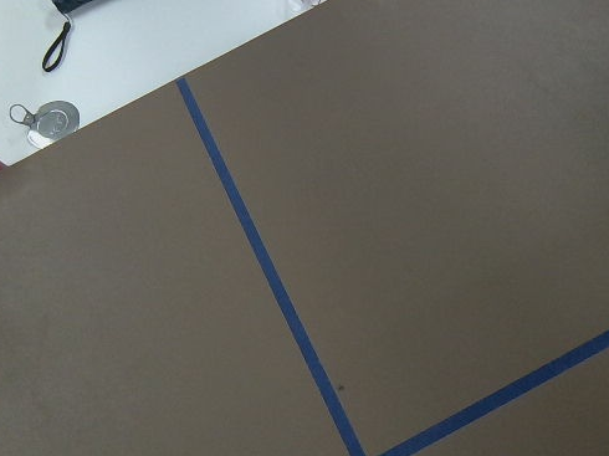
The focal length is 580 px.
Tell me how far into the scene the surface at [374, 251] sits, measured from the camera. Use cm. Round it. 47
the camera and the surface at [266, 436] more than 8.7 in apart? Yes.
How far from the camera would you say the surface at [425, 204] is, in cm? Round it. 48
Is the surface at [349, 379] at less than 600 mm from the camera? Yes.
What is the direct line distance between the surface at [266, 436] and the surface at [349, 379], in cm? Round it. 8
